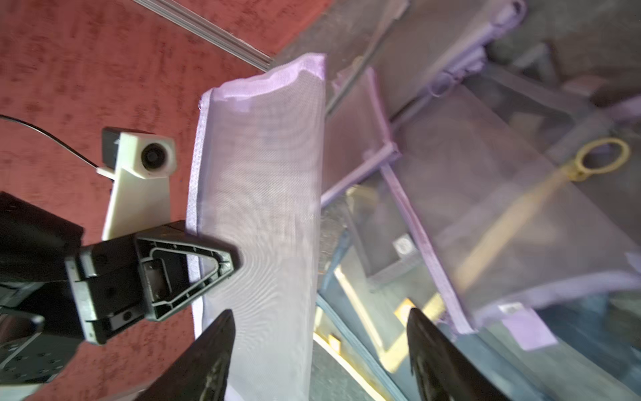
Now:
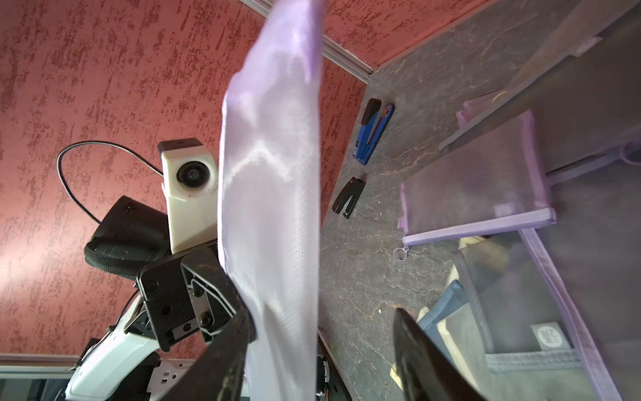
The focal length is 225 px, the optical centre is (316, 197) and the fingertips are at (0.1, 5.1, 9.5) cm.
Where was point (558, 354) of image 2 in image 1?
[409, 257]
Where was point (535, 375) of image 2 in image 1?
[398, 281]
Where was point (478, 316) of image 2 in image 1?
[360, 249]
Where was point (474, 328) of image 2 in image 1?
[358, 262]
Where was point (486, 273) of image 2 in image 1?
[363, 212]
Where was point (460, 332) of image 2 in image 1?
[352, 272]
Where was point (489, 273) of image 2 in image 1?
[365, 212]
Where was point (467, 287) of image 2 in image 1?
[351, 229]
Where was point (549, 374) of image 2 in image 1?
[406, 276]
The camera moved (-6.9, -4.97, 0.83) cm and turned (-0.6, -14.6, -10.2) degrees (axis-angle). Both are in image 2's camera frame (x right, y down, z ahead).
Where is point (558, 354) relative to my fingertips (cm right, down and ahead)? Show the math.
Same point in image 1: (409, 257)
Lens distortion: small
Without the rotation = (409, 257) rotated by (0.6, 14.6, 10.2) degrees = (470, 287)
Disparity in x = 470 - 558 = -88 px
Pixels from centre = 470 - 316 = 154 px
Depth = (focal length * move right - pixels from centre * move ahead) / disparity = (225 * (-6.9) - 154 * 0.83) / (-88) = (-1552.5 - 127.82) / (-88) = -1680.32 / (-88) = 19.1 cm
Right of the camera: about 20.6 cm
Down from the camera: about 12.5 cm
Offset = (right, down, depth) - fingertips = (20.6, 12.5, 19.1) - (0.1, 5.1, 9.5) = (20.5, 7.4, 9.6) cm
Is that point where the fingertips would close? no
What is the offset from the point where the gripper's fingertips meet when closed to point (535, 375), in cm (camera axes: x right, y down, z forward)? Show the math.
Same point in image 1: (398, 281)
Lens distortion: small
Without the rotation = (398, 281) rotated by (0.6, 14.6, 10.2) degrees = (451, 309)
Disparity in x = 451 - 535 = -84 px
Pixels from centre = 451 - 316 = 135 px
Depth = (focal length * move right - pixels from centre * move ahead) / disparity = (225 * (-6.9) - 135 * 0.83) / (-84) = (-1552.5 - 112.05) / (-84) = -1664.55 / (-84) = 19.8 cm
Right of the camera: about 19.4 cm
Down from the camera: about 14.7 cm
Offset = (right, down, depth) - fingertips = (19.4, 14.7, 19.8) - (0.1, 5.1, 9.5) = (19.3, 9.6, 10.3) cm
Is that point where the fingertips would close? no
